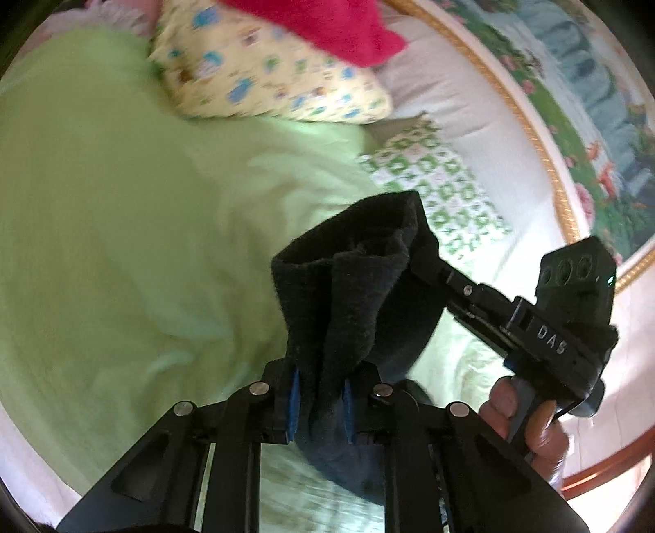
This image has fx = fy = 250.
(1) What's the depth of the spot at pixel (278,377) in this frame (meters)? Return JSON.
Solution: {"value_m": 0.089}
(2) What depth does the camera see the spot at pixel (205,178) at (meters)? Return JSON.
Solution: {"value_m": 0.200}
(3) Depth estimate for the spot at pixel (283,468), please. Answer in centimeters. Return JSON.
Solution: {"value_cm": 14.2}
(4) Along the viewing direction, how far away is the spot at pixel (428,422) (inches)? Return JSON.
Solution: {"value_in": 2.6}
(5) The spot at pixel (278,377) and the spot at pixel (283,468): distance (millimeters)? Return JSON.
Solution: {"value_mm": 115}
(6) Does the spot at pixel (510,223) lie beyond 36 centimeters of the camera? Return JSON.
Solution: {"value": true}
